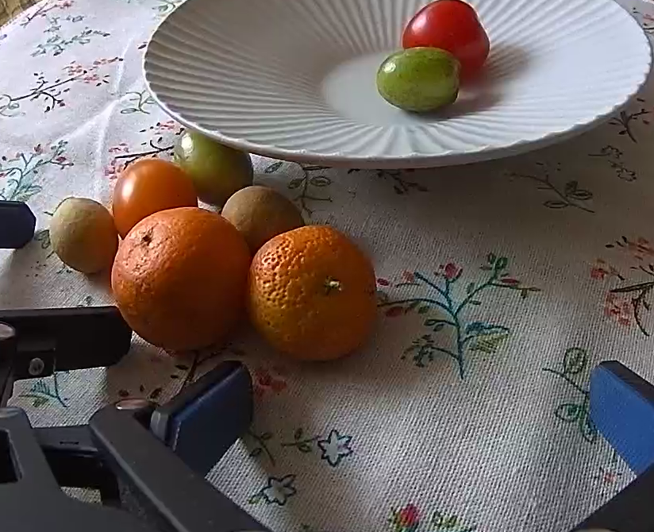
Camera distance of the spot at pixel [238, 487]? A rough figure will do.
5 inches.
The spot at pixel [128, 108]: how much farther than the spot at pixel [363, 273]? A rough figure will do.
4 inches.
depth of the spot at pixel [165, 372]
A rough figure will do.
6 inches.
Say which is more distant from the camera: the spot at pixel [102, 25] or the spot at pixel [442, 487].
The spot at pixel [102, 25].
